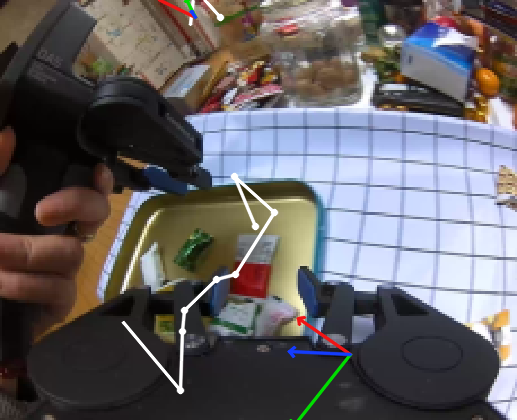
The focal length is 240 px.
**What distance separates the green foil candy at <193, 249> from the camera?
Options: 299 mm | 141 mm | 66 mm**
299 mm

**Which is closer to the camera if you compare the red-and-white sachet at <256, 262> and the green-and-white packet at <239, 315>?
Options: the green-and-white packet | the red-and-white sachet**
the green-and-white packet

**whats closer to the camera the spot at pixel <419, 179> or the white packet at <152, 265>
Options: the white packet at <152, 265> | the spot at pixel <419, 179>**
the spot at pixel <419, 179>

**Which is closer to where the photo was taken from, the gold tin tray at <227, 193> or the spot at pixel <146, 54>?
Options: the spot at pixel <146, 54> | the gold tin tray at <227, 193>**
the gold tin tray at <227, 193>

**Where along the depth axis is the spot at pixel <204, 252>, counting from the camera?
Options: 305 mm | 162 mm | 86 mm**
305 mm

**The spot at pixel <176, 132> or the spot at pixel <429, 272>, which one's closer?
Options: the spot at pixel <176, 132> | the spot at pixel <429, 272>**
the spot at pixel <176, 132>

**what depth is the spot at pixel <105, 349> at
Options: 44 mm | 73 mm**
44 mm

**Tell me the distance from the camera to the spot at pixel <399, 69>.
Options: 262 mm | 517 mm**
262 mm

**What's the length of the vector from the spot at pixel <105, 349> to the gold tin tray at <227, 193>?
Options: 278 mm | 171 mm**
278 mm

